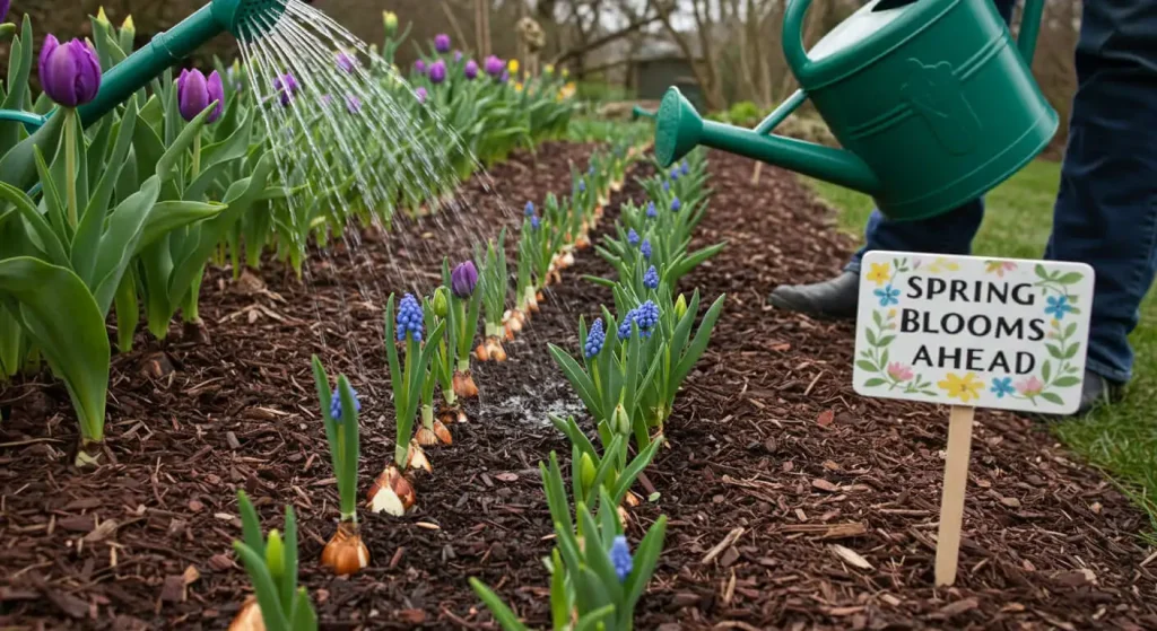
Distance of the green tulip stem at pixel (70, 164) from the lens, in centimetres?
133.4 cm
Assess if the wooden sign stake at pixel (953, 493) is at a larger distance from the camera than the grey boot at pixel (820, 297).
nope
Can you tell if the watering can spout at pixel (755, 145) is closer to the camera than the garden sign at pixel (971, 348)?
nope
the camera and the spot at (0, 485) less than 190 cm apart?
yep
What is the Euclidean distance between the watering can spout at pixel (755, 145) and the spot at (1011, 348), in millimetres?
573 mm
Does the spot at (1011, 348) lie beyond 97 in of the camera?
nope
